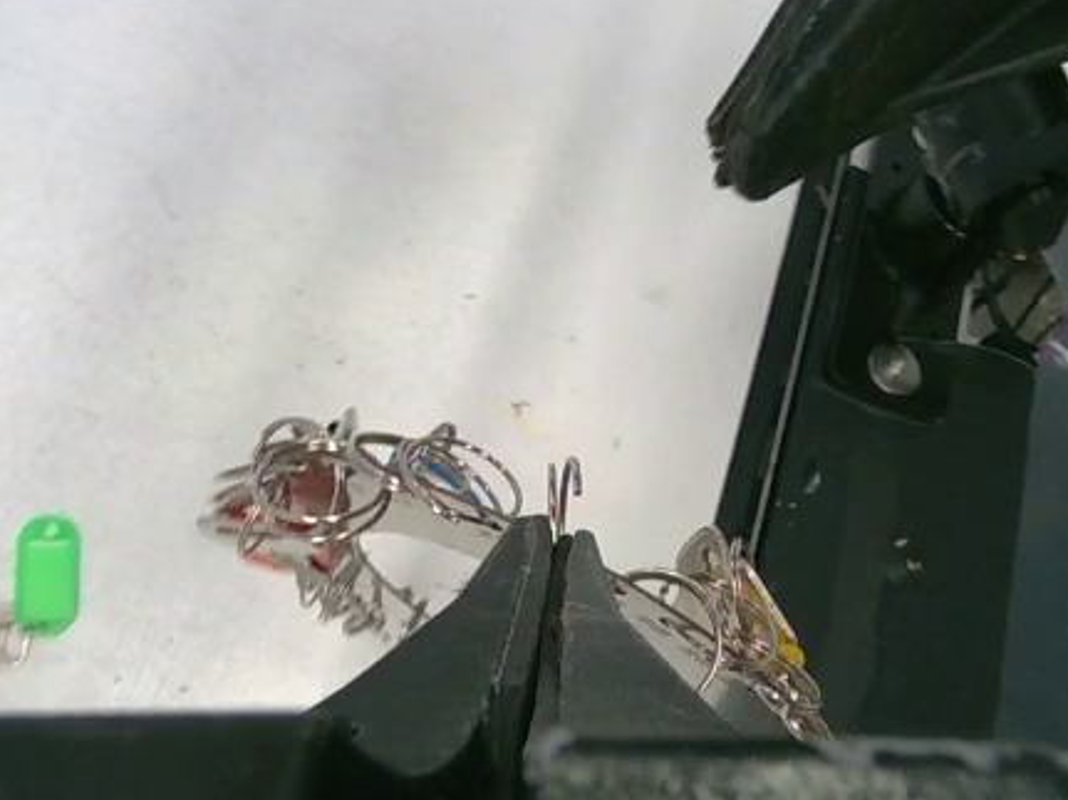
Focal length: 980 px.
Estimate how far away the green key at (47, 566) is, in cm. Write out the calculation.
Actual size ≈ 4.8 cm
Endpoints: (45, 635), (50, 516)
Apparent size = √((50 - 45)² + (635 - 516)²) = 119 px
Depth = focal length × actual size / apparent size = 980 × 4.8 / 119 = 39.5 cm
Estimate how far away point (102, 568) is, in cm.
39.6
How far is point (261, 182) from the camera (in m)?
0.472
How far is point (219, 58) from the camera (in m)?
0.489
